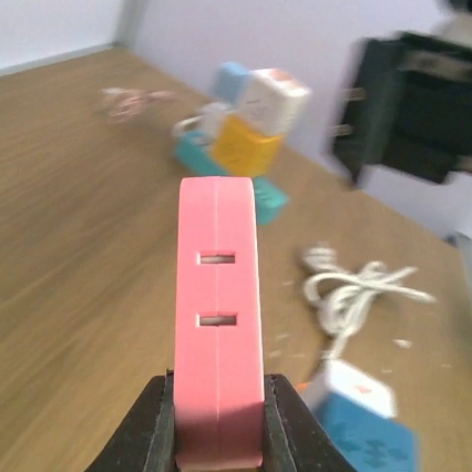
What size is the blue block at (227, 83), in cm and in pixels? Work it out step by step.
Physical span: about 4.6 cm
Opposite edges: (220, 99), (238, 63)
Span in pixels = sqrt((238 - 220)^2 + (99 - 63)^2) = 40 px
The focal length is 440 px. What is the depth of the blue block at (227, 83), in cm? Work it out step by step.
Distance from the camera = focal length * physical span / span in pixels = 440 * 4.6 / 40 = 50.6 cm
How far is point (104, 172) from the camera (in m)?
0.49
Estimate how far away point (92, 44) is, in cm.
73.5
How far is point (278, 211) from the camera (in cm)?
55.8
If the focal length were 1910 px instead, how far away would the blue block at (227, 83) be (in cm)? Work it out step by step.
Distance from the camera = focal length * physical span / span in pixels = 1910 * 4.6 / 40 = 219.7 cm
